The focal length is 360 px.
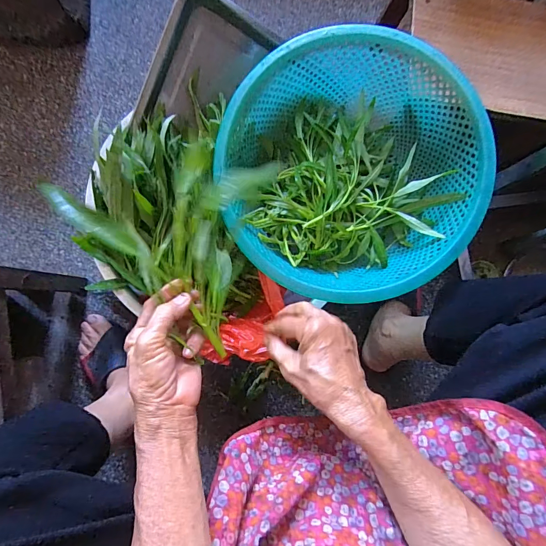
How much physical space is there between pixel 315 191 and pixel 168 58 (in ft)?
0.856

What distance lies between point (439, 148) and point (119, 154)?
16.66 inches

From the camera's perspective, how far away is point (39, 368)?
0.609 metres

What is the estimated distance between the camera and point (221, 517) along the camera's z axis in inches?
12.89

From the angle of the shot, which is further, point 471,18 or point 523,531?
point 471,18

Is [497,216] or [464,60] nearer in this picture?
[464,60]

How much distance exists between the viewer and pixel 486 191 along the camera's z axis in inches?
17.07

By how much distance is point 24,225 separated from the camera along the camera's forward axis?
0.644 m

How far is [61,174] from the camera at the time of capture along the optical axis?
0.659 metres

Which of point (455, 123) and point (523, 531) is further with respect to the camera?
point (455, 123)

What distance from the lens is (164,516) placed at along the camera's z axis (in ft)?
0.940

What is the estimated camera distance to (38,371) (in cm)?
60.7

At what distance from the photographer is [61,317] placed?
2.098 ft

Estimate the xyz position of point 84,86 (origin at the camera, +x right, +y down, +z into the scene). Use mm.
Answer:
(-357, -354, 677)

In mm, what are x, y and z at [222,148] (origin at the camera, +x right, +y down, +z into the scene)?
(-66, -163, 466)

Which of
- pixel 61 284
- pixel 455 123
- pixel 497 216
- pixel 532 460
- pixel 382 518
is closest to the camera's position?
pixel 532 460

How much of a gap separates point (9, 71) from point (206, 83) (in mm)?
436

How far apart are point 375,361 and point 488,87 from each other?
1.491 ft

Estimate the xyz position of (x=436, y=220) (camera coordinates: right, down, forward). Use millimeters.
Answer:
(232, -75, 504)

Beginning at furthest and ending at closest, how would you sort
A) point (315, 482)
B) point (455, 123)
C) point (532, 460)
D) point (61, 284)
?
1. point (61, 284)
2. point (455, 123)
3. point (315, 482)
4. point (532, 460)

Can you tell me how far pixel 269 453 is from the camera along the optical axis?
40.8cm

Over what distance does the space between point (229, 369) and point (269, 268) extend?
28.5 centimetres

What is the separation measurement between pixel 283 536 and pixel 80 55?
832 mm
